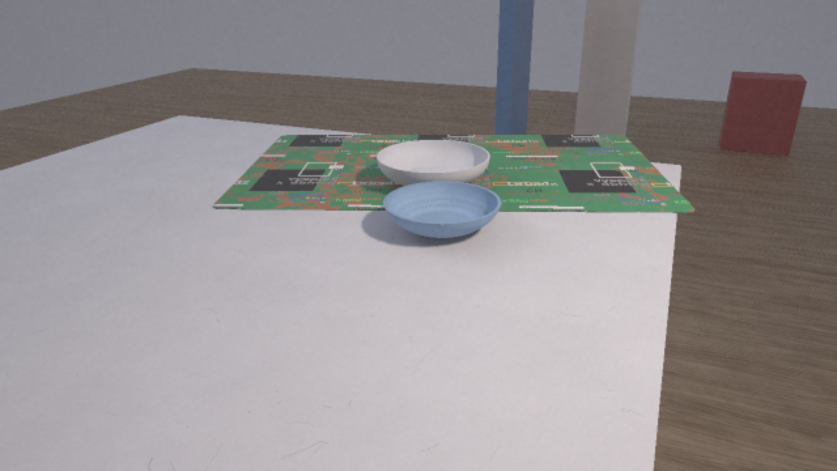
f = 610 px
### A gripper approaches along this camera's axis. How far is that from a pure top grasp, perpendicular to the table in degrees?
66

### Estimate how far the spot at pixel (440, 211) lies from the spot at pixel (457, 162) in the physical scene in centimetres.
13.2

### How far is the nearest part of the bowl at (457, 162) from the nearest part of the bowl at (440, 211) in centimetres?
0.9

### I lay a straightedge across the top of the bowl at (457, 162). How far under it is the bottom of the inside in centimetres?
2.5

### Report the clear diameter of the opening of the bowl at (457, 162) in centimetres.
11.7

